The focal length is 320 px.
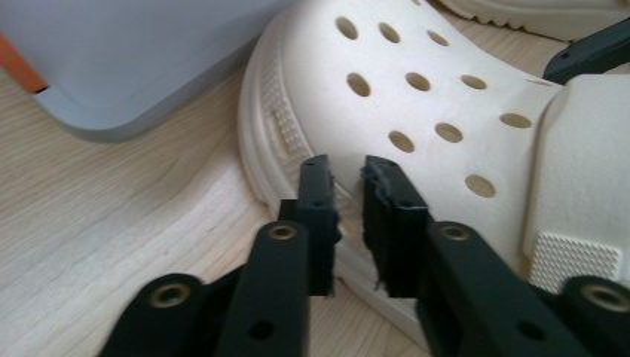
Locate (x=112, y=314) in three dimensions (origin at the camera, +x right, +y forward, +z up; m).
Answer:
(-0.076, 0.120, -0.051)

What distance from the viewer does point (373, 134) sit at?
0.095 meters

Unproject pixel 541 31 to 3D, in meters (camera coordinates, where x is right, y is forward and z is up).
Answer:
(0.184, 0.260, 0.119)

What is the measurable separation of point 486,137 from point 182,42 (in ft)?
0.468

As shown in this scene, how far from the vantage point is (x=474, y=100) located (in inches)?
3.90

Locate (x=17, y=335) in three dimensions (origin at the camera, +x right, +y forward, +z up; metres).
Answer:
(-0.102, 0.111, -0.054)

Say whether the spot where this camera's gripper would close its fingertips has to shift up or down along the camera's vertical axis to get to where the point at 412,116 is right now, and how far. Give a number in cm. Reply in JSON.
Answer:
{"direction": "up", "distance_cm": 2.1}

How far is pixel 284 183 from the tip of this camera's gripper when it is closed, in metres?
0.021

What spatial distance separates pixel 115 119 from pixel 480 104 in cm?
13.9

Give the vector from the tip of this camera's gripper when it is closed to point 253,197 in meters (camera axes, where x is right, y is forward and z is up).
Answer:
(-0.039, 0.039, -0.007)

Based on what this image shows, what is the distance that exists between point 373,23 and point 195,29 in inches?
3.89

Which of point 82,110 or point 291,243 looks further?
point 82,110

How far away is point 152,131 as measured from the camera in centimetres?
14.7

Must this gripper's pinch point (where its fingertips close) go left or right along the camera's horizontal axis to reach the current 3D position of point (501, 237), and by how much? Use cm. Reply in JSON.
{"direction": "right", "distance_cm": 4.1}

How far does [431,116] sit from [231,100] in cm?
10.4

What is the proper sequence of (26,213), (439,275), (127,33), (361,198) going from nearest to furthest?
1. (439,275)
2. (361,198)
3. (26,213)
4. (127,33)

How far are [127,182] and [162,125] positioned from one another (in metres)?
0.030

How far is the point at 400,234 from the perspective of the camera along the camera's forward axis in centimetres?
7.3

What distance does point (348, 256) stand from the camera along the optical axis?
0.359ft

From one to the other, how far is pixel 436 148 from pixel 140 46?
0.460 ft

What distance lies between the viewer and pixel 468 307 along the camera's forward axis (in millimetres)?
52

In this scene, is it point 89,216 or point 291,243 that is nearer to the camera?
point 291,243

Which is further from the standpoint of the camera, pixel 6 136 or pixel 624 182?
pixel 6 136

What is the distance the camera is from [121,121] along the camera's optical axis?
0.443ft

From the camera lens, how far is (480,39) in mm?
240

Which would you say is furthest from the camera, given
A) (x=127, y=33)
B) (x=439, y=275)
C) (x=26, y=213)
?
(x=127, y=33)

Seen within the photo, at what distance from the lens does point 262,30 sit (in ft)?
0.570
